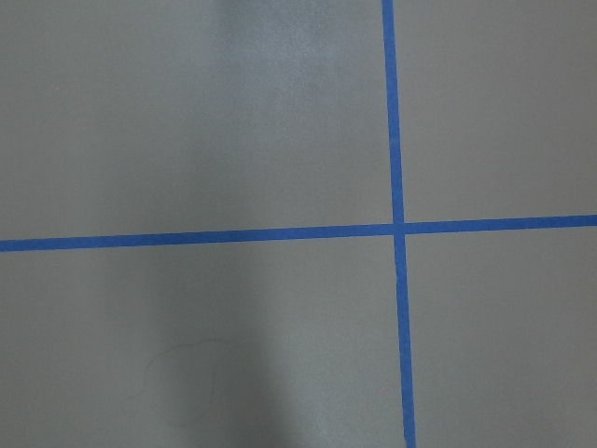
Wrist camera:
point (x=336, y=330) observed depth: 37.7 cm
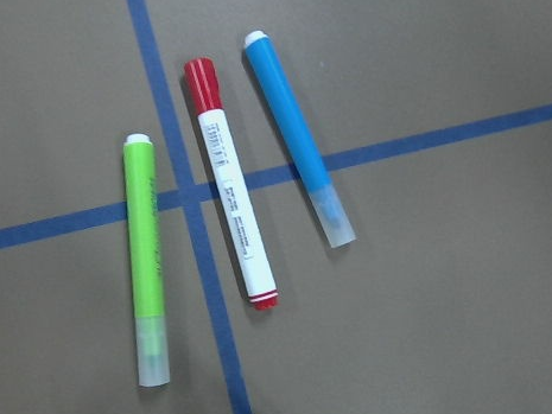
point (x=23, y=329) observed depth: 27.4 cm
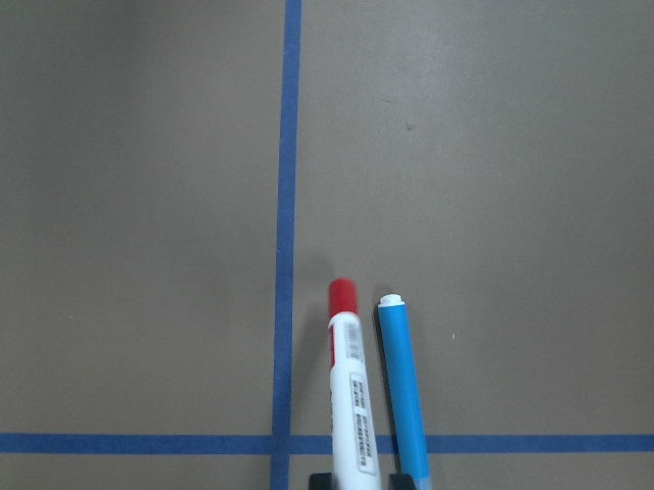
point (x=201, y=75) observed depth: 28.4 cm
